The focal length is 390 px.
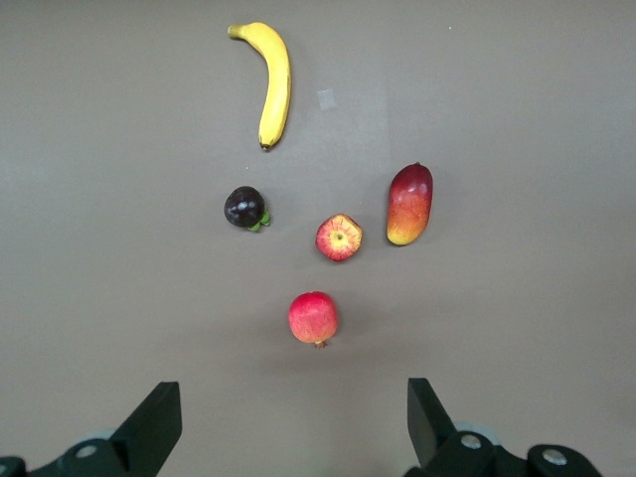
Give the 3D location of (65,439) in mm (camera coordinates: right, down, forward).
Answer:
(-444, 342, 663)

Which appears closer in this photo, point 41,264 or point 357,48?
point 357,48

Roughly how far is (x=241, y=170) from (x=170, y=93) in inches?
6.43

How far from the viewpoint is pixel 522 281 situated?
2.020 ft

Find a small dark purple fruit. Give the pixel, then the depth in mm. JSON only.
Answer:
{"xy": [243, 208], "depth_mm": 563}

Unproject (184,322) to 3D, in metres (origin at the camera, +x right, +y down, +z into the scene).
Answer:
(-0.227, 0.132, 0.636)

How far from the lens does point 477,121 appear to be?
59.4cm

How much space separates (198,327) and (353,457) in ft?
1.13

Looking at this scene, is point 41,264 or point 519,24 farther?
point 41,264

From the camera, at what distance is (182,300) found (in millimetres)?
633

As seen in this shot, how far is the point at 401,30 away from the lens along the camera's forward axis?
1.915 ft

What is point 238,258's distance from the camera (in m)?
0.62

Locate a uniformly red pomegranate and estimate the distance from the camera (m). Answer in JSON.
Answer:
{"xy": [313, 317], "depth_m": 0.566}

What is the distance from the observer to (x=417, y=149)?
60.0cm

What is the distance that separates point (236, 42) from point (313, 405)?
23.56 inches

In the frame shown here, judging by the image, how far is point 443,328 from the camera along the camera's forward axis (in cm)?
62.7

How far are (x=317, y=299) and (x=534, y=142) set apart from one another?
0.41 m

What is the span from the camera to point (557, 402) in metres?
0.63

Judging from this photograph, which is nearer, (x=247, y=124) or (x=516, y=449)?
(x=247, y=124)
